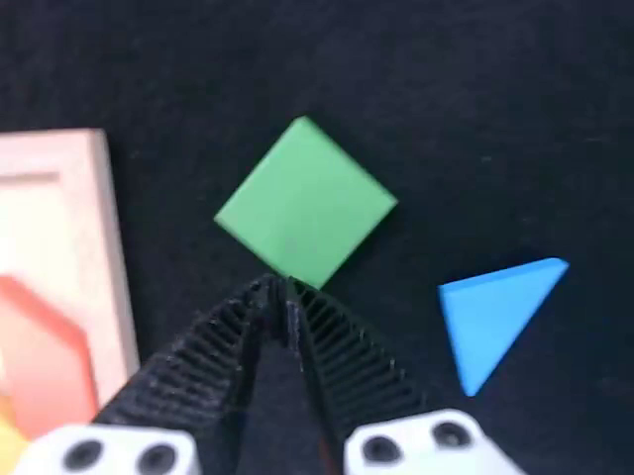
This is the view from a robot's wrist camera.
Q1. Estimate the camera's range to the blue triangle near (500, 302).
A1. Maybe 12.6 centimetres.

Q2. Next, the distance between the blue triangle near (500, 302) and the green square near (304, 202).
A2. They're about 6.2 centimetres apart.

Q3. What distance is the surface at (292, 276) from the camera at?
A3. Roughly 12.4 centimetres.

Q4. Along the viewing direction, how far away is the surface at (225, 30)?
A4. It's 12.2 centimetres away.

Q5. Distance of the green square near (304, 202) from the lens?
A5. The depth is 12.1 centimetres.

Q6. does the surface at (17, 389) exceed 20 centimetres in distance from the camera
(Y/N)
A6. N

